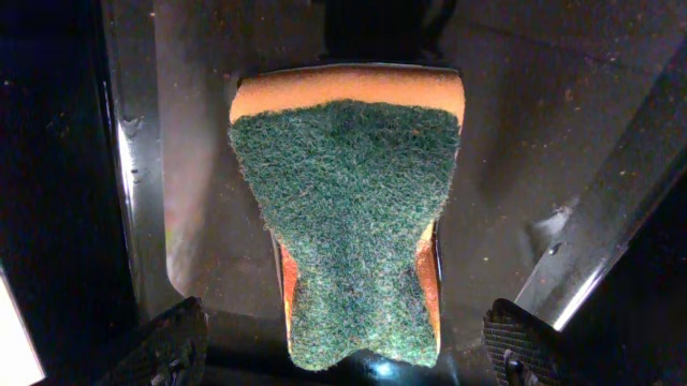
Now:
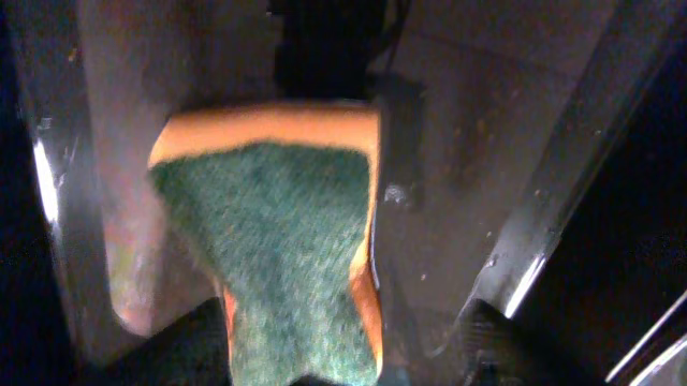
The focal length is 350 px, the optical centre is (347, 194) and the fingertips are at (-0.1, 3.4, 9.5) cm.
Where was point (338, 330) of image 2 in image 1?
[402, 305]
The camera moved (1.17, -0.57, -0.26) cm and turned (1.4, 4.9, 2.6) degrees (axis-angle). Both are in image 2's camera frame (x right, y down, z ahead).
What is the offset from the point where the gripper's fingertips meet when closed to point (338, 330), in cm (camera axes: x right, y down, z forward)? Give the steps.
Same point in image 1: (402, 305)
Lens distortion: small
Without the rotation = (402, 305) rotated by (-1.4, -4.9, -2.6) degrees = (377, 311)
Shift in x = 377 - 338 = 39 px
Pixels from centre = 377 - 347 = 30 px
Depth = (focal length * move right - pixels from centre * move ahead) / shift = (350 * 1.17 - 30 * (-0.26)) / 39 = (409.5 - (-7.8)) / 39 = 417.3 / 39 = 10.7 cm
Right of the camera = (x - centre x) * depth / focal length = (338 - 347) * 10.7 / 350 = -0.3 cm
Down from the camera = (y - centre y) * depth / focal length = (330 - 194) * 10.7 / 350 = 4.2 cm
Offset = (right, down, depth) - fingertips = (-0.3, 4.2, 10.7) - (-0.1, 3.4, 9.5) = (-0.2, 0.8, 1.2) cm
If I closed now, would that point be between the fingertips? maybe
